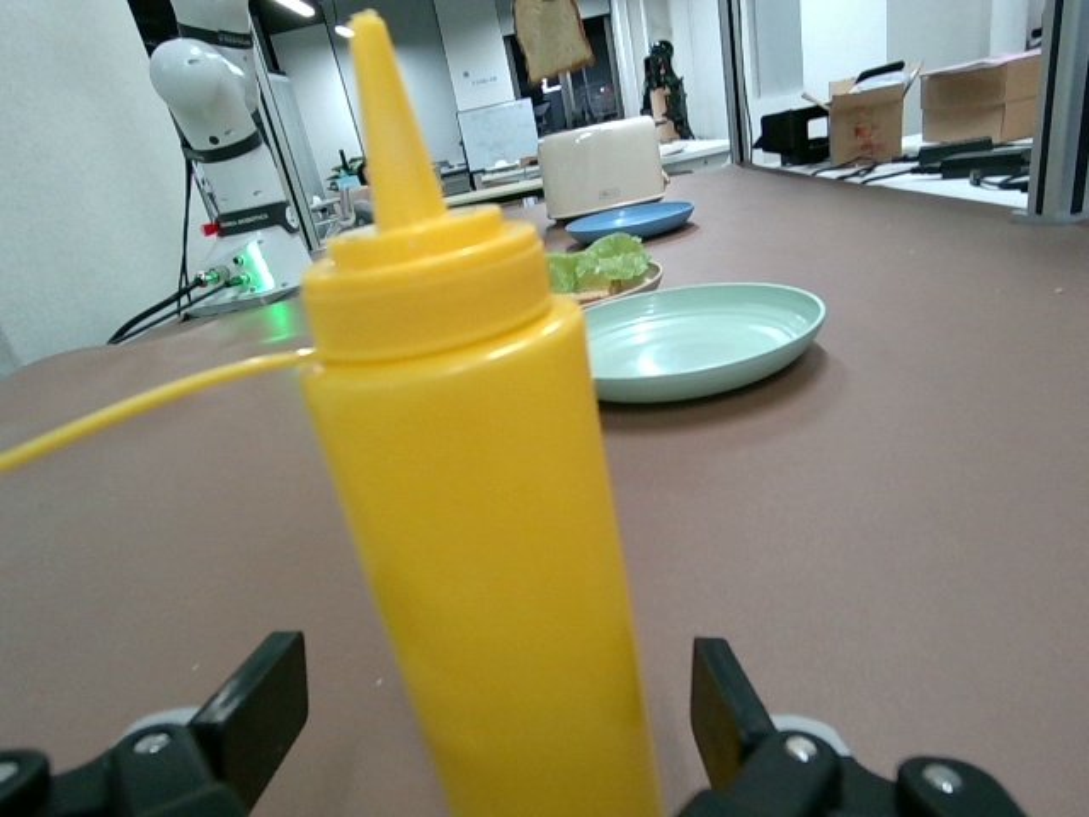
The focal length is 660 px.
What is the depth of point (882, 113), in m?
1.25
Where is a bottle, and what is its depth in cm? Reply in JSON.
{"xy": [448, 387], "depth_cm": 8.8}
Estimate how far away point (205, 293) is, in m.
1.02
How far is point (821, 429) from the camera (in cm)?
33.1
